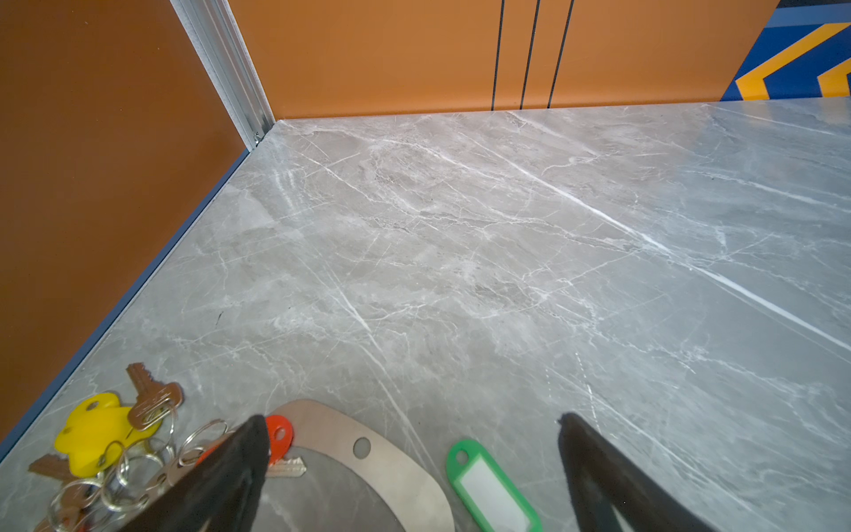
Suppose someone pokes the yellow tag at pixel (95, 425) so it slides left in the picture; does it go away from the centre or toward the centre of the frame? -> away from the centre
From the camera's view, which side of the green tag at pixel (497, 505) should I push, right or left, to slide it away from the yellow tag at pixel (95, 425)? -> left
